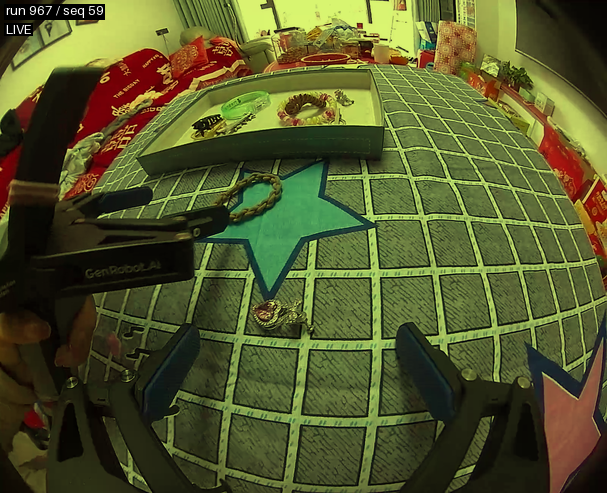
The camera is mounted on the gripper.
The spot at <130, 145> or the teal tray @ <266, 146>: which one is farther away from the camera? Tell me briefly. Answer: The spot at <130, 145> is the farther one.
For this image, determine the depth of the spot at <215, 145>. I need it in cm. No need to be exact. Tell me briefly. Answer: Roughly 20 cm.
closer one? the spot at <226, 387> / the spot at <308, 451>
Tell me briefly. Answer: The spot at <308, 451> sits closer.
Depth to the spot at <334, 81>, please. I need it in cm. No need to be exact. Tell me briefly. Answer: It's 28 cm away.
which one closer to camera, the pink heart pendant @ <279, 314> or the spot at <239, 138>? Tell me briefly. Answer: The pink heart pendant @ <279, 314> sits closer.
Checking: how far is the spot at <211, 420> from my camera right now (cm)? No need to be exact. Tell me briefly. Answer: It's about 10 cm away.
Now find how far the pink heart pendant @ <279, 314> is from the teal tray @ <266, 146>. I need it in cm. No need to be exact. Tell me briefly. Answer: About 15 cm.
